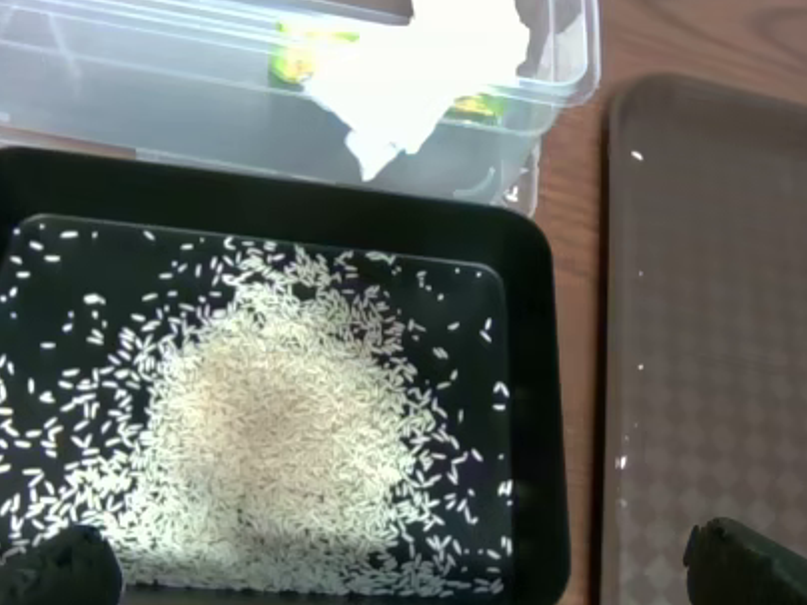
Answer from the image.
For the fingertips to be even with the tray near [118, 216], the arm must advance 0.242 m.
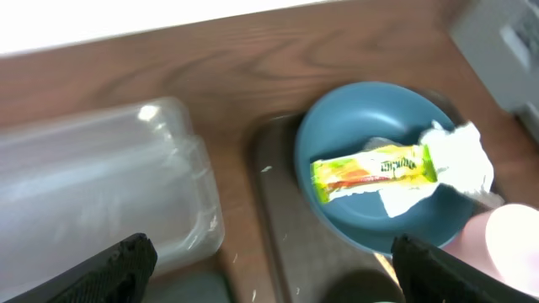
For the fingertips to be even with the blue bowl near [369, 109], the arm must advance 0.277 m.
